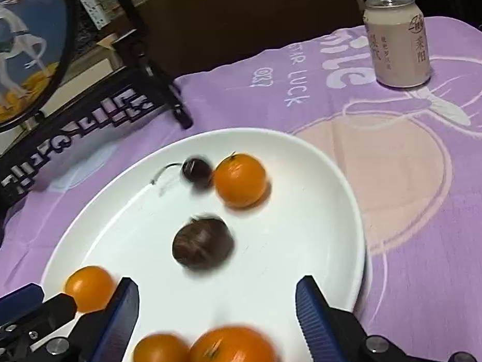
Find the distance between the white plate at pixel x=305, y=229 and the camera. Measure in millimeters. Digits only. 208
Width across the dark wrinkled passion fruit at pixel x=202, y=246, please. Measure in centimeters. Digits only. 4.1
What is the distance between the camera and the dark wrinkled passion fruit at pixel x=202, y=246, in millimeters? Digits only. 210
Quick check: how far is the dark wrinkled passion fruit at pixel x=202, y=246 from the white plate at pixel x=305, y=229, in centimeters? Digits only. 7.0
